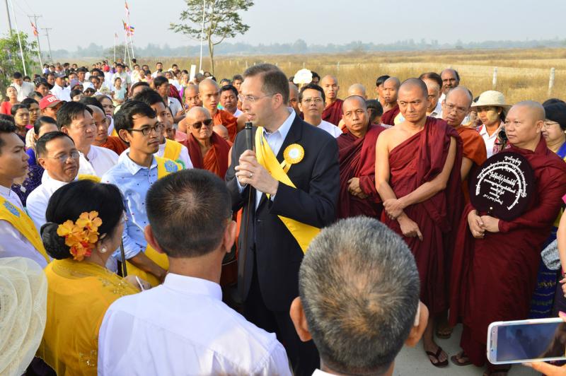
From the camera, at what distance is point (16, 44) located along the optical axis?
71.2 feet

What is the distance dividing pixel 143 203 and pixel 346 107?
2.10m

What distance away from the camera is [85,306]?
1599 mm

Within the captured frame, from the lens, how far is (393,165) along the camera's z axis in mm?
3357

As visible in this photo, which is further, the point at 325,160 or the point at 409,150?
the point at 409,150

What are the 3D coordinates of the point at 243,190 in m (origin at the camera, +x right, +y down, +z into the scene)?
(-0.25, 0.02, 2.64)

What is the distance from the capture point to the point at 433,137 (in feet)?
10.6

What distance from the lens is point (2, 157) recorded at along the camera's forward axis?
2.53m

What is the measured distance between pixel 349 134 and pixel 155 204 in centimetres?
286

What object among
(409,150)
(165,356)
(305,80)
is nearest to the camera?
(165,356)

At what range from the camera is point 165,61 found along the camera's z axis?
55.1m

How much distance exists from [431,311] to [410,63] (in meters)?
42.6

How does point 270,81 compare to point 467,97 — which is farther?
point 467,97

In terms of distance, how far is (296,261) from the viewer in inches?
103

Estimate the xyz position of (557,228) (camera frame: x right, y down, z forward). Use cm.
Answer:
(197, 29, 304)

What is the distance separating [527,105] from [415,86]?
776 mm

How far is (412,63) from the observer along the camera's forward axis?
3941 centimetres

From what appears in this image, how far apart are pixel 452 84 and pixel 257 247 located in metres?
5.41

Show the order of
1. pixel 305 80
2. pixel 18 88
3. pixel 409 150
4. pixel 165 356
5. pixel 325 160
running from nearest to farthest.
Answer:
pixel 165 356 < pixel 325 160 < pixel 409 150 < pixel 305 80 < pixel 18 88

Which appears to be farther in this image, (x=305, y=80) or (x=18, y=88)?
(x=18, y=88)

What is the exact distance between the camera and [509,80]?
20.1m

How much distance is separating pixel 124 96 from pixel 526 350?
13.8 metres

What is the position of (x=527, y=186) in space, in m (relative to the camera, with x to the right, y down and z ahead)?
(1.66, -0.01, 2.87)
